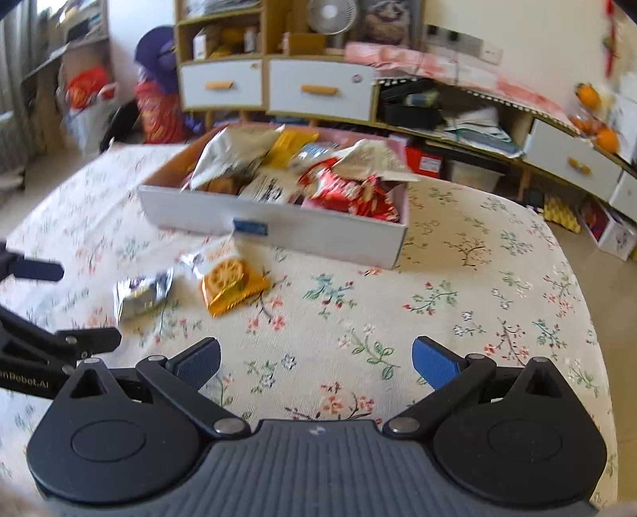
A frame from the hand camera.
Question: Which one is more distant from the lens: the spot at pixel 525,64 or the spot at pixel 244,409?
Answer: The spot at pixel 525,64 sits farther back.

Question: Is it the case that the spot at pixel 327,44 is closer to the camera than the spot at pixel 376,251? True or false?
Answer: false

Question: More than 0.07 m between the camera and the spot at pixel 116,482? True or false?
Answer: false

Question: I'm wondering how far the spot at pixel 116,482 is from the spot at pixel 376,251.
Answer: They're about 0.225 m apart.

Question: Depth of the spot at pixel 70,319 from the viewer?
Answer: I'd estimate 0.191 m.

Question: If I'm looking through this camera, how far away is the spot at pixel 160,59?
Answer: It's roughly 0.887 m from the lens.

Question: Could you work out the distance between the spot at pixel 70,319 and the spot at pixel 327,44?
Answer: They're about 1.139 m apart.

